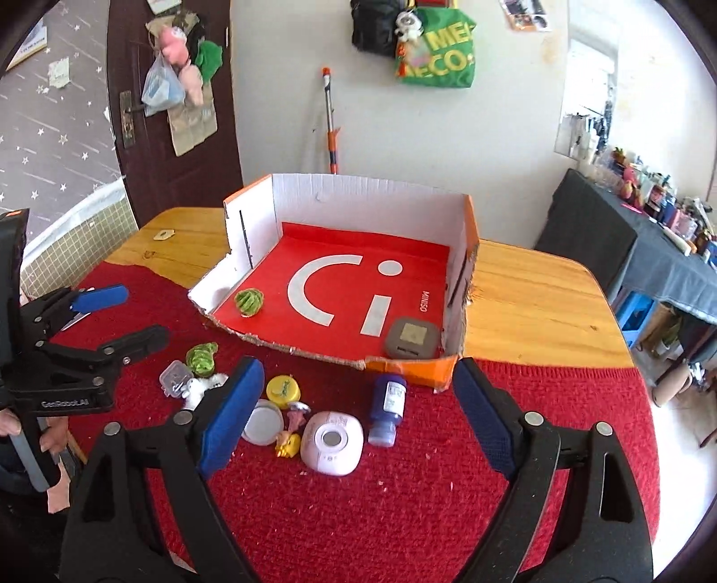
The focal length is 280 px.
What is the depth value of pixel (x=555, y=290), in inches? Round it. Number only.
13
Length of the straight line joining pixel (x=341, y=318) and pixel (x=391, y=412), in inches? Round it. Number only.
5
Figure out whether pixel (x=419, y=419) or pixel (x=557, y=227) is nearer the camera.
pixel (x=419, y=419)
